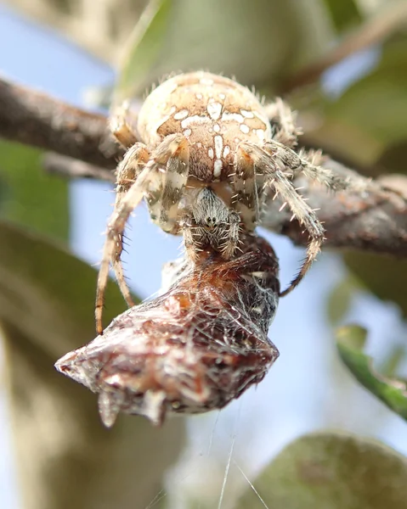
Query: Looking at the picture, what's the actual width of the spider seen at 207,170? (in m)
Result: 0.014 m
